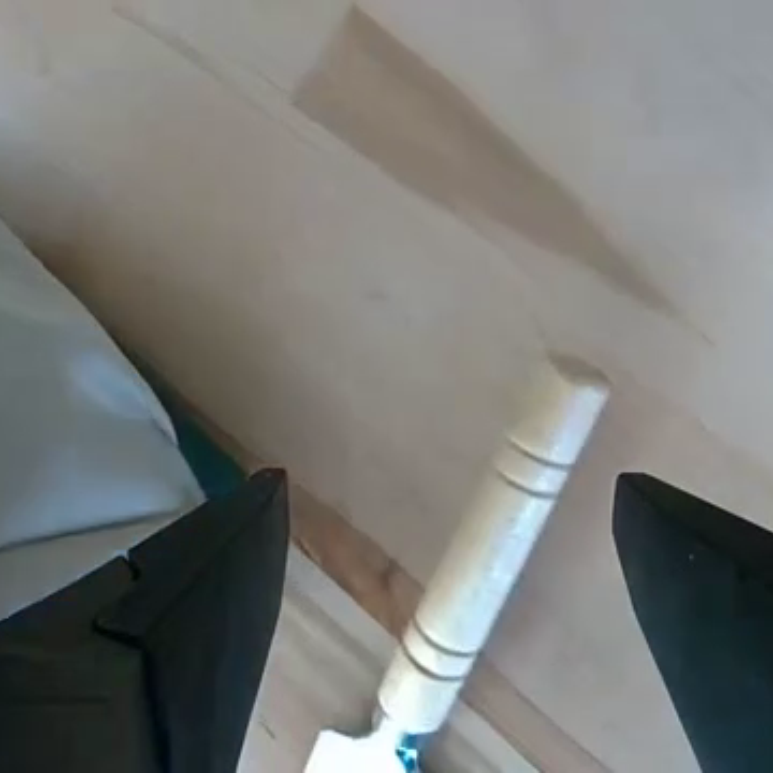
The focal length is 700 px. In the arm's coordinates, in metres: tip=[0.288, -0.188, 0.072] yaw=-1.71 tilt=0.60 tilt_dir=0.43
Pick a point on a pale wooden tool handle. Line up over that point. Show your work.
Pale wooden tool handle: pixel (499, 544)
Going straight down, the gripper lands at: (510, 508)
Error right in the image ≈ -0.003 m
Error up in the image ≈ -0.007 m
Image right, in the arm's axes = (cos(yaw), sin(yaw)) = (cos(-1.71), sin(-1.71)) = (-0.139, -0.990)
Image up, in the arm's axes = (-sin(yaw), cos(yaw)) = (0.990, -0.139)
Move = error right × image right + error up × image up = -0.003 × (-0.139, -0.990) + (-0.007) × (0.990, -0.139) = (-0.007, 0.004) m
Goal = tip + move = (0.288, -0.188) + (-0.007, 0.004) = (0.281, -0.184) m
Length of the move = √((-0.007)² + 0.004²) = 0.008 m
Lined up before the move (within 0.02 m)? 0.008 < 0.02, so yes
